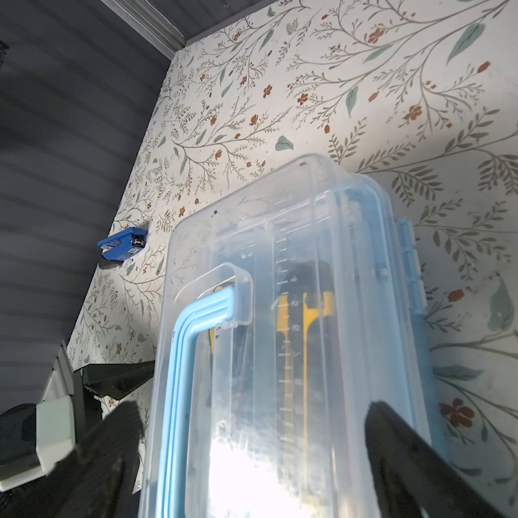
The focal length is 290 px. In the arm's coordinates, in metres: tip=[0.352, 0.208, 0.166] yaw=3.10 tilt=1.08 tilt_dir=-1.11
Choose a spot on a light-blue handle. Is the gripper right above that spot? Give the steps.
Light-blue handle: at (209, 311)
Spot straight below the gripper: (399, 403)
Error right in the image ≈ -0.059 m
Error up in the image ≈ 0.048 m
Image right, in the arm's axes = (cos(yaw), sin(yaw)) = (cos(3.10), sin(3.10)) = (-0.999, 0.042)
Image up, in the arm's axes = (-sin(yaw), cos(yaw)) = (-0.042, -0.999)
Move = error right × image right + error up × image up = -0.059 × (-0.999, 0.042) + 0.048 × (-0.042, -0.999) = (0.057, -0.050) m
Target = tip + move = (0.352, 0.208) + (0.057, -0.050) = (0.409, 0.158) m
Distance to move = √(0.057² + (-0.050)²) = 0.076 m
Lined up (within 0.02 m)? 0.076 ≥ 0.02, so no
